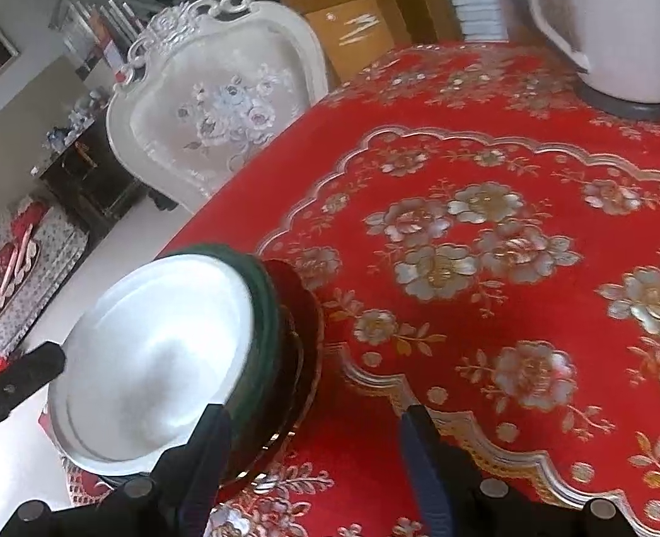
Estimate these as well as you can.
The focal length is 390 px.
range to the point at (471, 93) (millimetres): 416
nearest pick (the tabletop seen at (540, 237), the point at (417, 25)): tabletop seen at (540, 237)
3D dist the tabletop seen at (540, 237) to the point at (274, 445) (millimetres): 222
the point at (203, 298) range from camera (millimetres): 236
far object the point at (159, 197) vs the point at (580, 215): point at (159, 197)
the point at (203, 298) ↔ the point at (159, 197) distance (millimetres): 2545
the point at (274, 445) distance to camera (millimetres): 187
